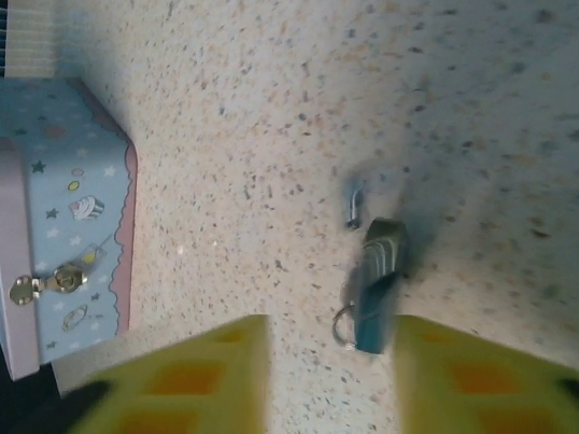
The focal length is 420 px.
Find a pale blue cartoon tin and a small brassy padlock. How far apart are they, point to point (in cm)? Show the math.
Pale blue cartoon tin: at (57, 159), depth ~ 22.6 cm
Small brassy padlock: at (69, 277), depth ~ 26.2 cm
Gap across the image ~ 7.4 cm
Depth gap = 26.2 - 22.6 = 3.6 cm
Straight-line distance = sqrt(gap across the image**2 + depth gap**2) = sqrt(7.4**2 + 3.6**2) = 8.2 cm
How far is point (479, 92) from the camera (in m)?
0.095
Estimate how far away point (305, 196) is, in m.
0.146
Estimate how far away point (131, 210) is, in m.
0.271
